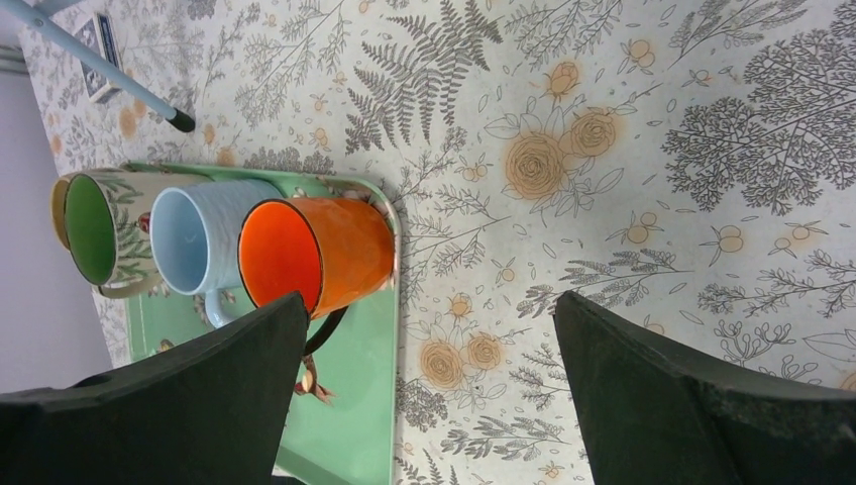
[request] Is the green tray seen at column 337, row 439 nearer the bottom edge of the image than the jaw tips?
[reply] Yes.
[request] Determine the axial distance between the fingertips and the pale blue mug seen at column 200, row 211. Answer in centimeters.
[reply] About 15.6 cm.
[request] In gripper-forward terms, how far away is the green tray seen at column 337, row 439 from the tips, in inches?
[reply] 1.8 in more.
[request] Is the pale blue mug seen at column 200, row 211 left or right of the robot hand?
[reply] Left, no doubt.
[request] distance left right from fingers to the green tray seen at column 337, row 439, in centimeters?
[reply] Close to 9.1 cm left.
